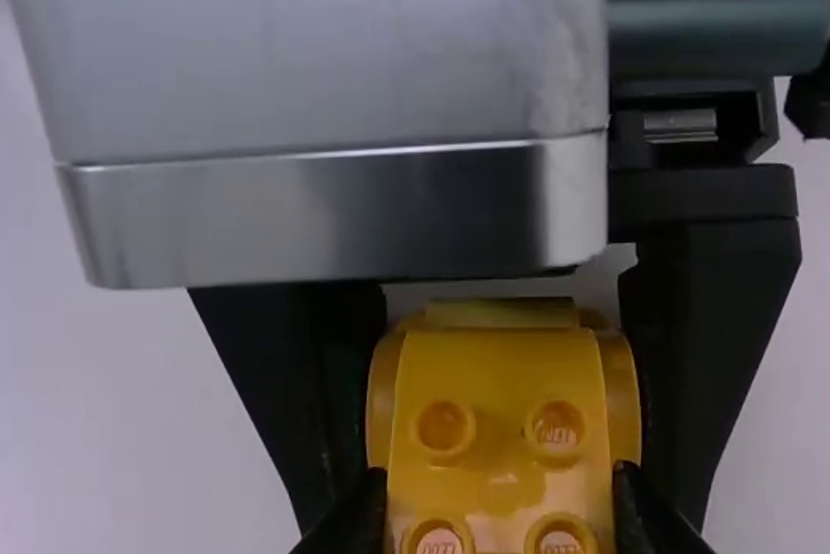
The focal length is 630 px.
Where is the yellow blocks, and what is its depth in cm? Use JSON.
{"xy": [503, 497], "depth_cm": 8.4}
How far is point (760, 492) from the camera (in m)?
0.14
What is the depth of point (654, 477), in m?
0.11
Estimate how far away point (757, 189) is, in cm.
9.8
